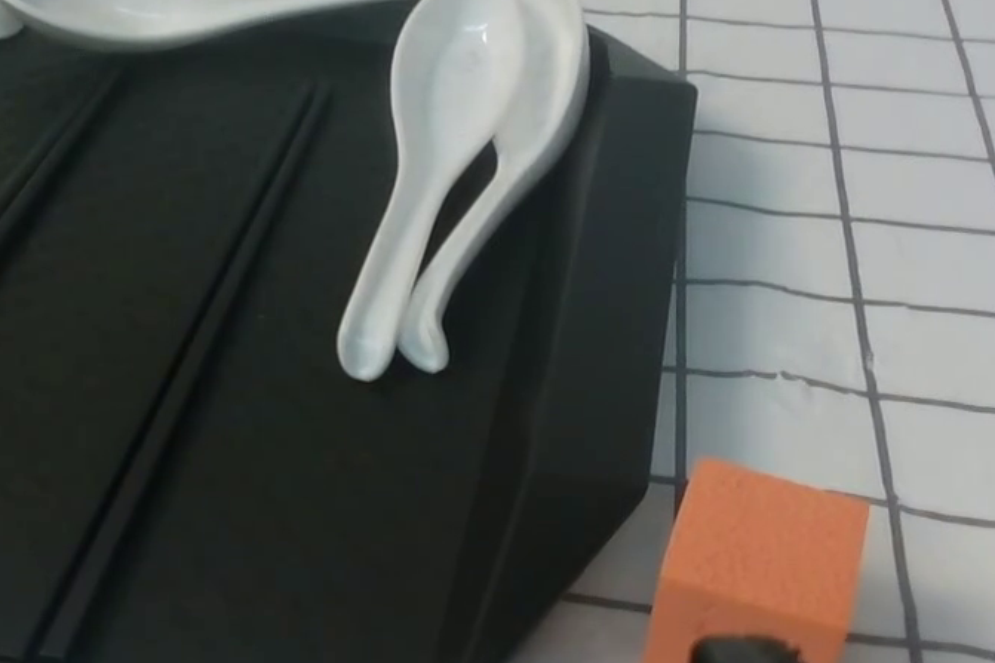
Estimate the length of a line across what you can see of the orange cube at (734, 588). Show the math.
Actual size: about 3.1 cm
Edges: (661, 572), (852, 614)
Size in the image = sqrt((852 - 661)^2 + (614 - 572)^2) = 196 px
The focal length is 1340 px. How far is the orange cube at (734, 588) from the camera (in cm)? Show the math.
Depth = focal length * actual size / size in the image = 1340 * 3.1 / 196 = 21.2 cm
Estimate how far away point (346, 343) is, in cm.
33.6
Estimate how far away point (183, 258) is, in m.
0.374
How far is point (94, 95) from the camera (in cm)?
43.8
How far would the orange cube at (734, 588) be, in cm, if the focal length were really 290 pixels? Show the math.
Depth = focal length * actual size / size in the image = 290 * 3.1 / 196 = 4.6 cm
